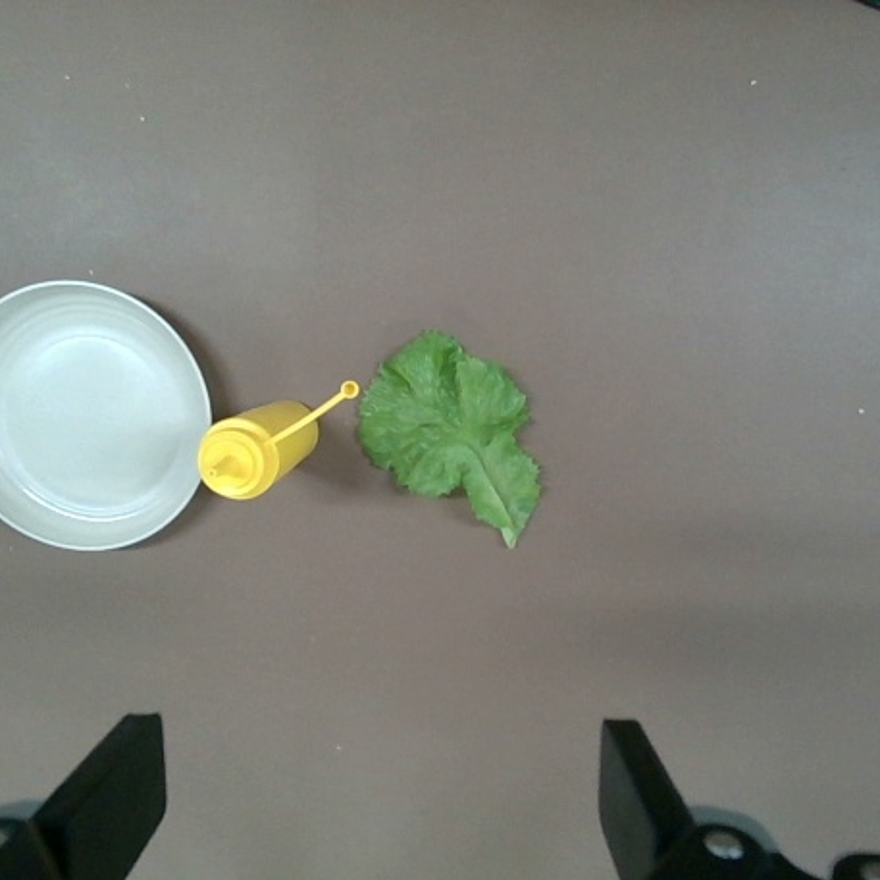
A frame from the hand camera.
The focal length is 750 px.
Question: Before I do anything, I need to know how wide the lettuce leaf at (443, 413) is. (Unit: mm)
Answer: 140 mm.

